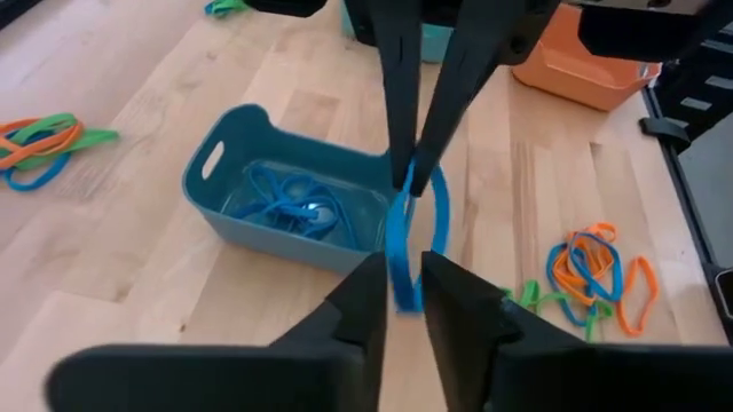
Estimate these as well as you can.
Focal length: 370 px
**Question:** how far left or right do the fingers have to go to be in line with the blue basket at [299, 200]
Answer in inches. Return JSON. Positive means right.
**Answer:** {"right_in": -2.7}

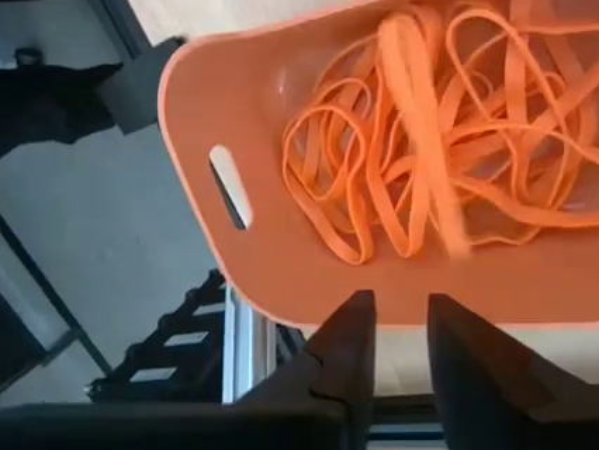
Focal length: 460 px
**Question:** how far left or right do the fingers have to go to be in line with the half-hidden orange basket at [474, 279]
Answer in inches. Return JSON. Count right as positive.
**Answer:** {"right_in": 1.2}

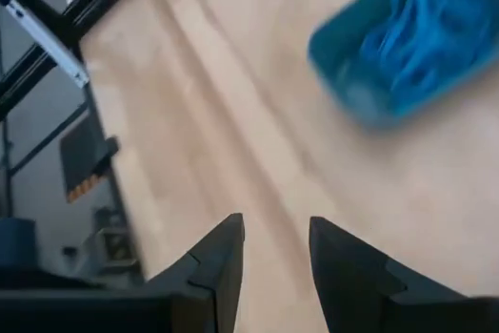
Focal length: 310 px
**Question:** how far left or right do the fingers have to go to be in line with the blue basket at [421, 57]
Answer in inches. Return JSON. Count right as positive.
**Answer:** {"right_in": 4.9}

